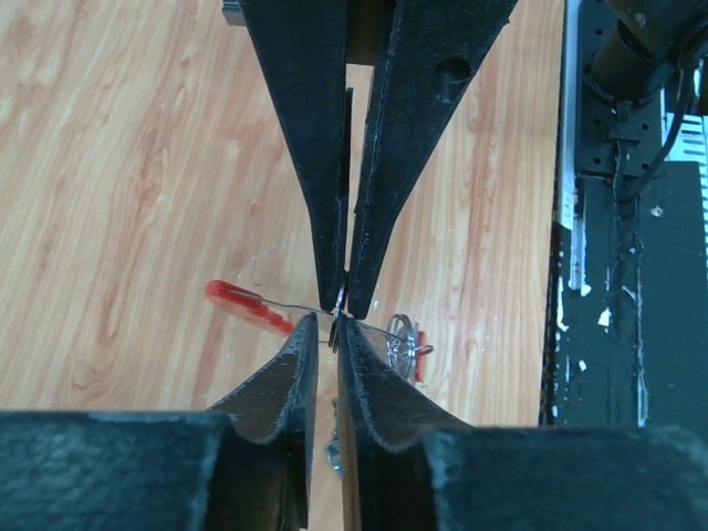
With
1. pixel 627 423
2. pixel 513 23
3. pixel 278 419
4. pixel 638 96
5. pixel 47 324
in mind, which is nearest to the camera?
pixel 278 419

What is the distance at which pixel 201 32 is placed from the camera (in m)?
0.492

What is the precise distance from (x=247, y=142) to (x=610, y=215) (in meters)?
0.331

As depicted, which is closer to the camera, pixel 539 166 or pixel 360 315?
pixel 360 315

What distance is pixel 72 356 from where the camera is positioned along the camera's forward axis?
394mm

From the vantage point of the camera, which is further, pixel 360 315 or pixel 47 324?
pixel 47 324

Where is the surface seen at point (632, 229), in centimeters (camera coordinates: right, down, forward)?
(23.5, -3.0, 41.3)

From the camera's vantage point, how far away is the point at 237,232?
0.424 metres

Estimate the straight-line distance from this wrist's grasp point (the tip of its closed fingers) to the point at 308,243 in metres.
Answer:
0.275

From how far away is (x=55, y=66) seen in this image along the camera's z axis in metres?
0.484

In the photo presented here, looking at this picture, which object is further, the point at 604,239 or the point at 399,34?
the point at 604,239

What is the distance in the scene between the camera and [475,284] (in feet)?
1.328

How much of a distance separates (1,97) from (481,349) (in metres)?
0.532

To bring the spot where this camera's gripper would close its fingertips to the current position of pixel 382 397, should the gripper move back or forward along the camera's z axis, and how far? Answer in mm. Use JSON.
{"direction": "back", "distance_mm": 64}

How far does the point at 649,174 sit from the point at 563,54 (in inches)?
5.78

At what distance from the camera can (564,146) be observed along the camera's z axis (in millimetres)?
442

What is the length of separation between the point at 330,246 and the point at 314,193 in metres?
0.017

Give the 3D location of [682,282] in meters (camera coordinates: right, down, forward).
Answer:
(0.267, 0.014, 0.398)

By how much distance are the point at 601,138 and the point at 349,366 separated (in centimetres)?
42.2

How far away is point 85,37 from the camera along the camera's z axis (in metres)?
0.495

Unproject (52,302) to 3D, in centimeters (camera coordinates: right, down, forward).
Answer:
(-26.6, 3.3, 40.8)

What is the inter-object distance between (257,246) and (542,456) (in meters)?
0.400

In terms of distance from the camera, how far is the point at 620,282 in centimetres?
40.1

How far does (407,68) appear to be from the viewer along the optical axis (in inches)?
3.62

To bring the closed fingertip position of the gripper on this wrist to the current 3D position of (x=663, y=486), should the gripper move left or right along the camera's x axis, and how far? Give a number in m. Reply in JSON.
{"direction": "right", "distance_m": 0.029}

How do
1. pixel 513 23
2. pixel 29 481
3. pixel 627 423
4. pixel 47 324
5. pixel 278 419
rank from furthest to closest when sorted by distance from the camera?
pixel 513 23, pixel 47 324, pixel 627 423, pixel 278 419, pixel 29 481

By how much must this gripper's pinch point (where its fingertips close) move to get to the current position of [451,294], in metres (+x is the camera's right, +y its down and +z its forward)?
(0.089, 0.006, 0.254)
